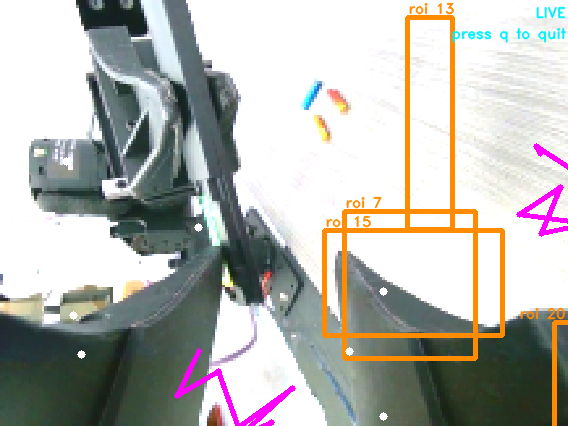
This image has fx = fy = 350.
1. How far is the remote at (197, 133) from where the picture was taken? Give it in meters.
0.127 metres
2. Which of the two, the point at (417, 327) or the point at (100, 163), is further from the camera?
The point at (100, 163)
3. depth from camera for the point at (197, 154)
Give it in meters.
0.134 metres
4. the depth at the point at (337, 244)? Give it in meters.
0.405 metres
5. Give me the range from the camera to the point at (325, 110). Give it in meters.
0.445 metres
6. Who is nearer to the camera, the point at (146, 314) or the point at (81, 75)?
The point at (146, 314)
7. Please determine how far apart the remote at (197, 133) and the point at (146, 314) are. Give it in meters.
0.073 metres
